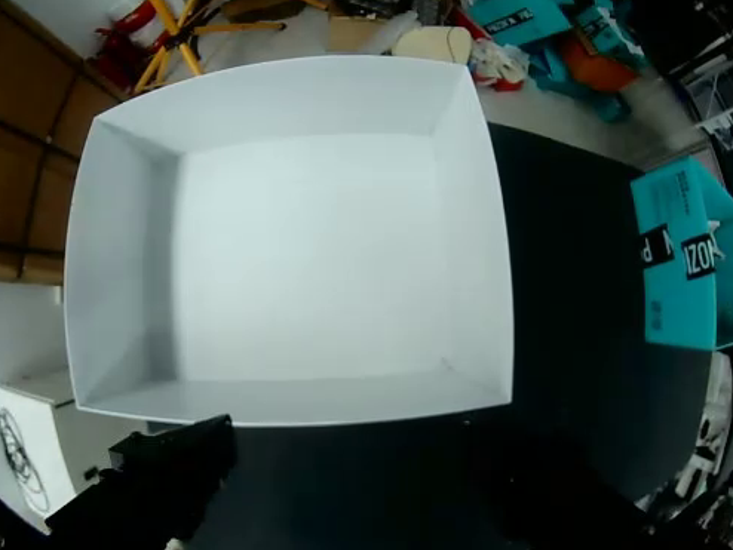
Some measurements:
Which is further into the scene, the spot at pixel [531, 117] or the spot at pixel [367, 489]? The spot at pixel [531, 117] is the more distant one.
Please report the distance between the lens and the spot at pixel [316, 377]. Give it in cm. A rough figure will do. I'd say 33 centimetres.
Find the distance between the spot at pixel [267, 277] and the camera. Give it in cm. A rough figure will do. About 34 centimetres from the camera.
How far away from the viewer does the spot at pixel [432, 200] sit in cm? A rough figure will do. Somewhere near 36 centimetres.
